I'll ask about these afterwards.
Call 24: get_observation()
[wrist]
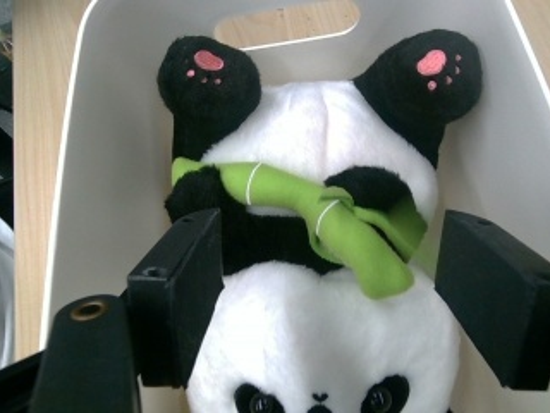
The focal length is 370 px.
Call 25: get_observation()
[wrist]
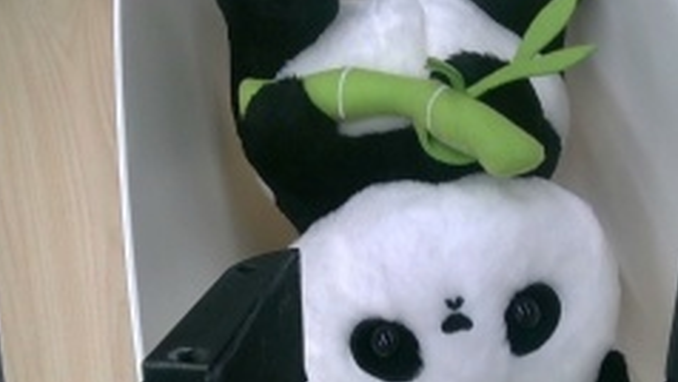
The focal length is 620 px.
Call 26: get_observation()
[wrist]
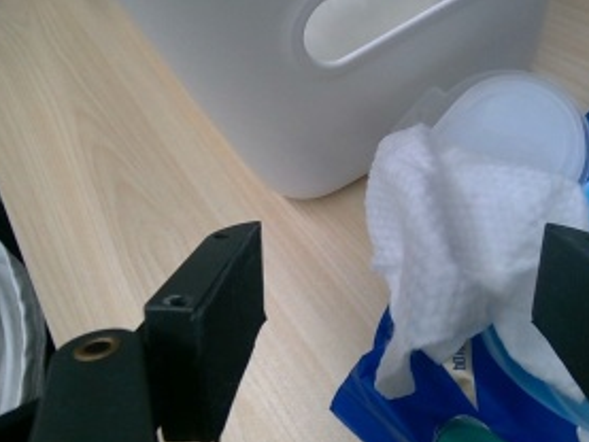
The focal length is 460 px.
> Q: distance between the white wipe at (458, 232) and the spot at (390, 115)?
about 8.2 cm
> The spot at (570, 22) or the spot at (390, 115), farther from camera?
the spot at (570, 22)
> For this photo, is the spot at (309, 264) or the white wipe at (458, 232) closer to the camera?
the white wipe at (458, 232)
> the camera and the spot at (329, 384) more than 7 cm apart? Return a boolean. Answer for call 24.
true
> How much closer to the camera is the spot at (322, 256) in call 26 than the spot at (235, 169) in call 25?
6.8 cm
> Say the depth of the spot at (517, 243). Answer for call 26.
about 13.2 cm
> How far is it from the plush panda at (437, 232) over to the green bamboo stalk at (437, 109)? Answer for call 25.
about 4.3 cm
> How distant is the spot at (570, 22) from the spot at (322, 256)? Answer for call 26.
about 19.6 cm
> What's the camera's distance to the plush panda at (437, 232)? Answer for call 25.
about 20.1 cm
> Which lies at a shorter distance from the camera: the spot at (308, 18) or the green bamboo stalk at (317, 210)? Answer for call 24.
the green bamboo stalk at (317, 210)
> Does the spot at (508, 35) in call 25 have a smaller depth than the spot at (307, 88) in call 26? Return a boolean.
false
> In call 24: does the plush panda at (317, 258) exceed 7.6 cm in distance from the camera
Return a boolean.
true
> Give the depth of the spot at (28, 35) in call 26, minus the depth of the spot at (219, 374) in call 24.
25.4 cm
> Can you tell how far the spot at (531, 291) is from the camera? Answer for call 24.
about 6.5 cm
